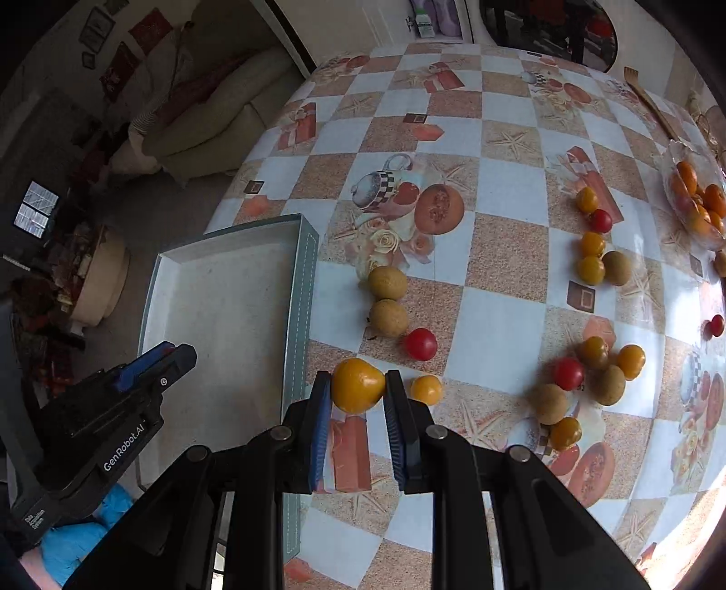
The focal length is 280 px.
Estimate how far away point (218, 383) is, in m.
0.232
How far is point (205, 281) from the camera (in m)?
0.276
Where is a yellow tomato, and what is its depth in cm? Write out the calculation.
Location: (359, 384)
Edge pixels: (333, 373), (378, 400)
Size in the image = sqrt((378 - 333)^2 + (400 - 373)^2) = 52 px
Physical size: about 2.2 cm
Distance = focal length * physical size / size in the image = 280 * 2.2 / 52 = 11.8 cm
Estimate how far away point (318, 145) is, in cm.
28.9
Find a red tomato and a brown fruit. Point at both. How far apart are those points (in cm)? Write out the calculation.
Red tomato: pixel (422, 345), depth: about 17.3 cm
Brown fruit: pixel (389, 318), depth: about 18.0 cm
Offset across the image: about 2.6 cm
Depth offset = 18.0 - 17.3 = 0.7 cm
Distance = sqrt(offset across the image^2 + depth offset^2) = sqrt(2.6^2 + 0.7^2) = 2.7 cm
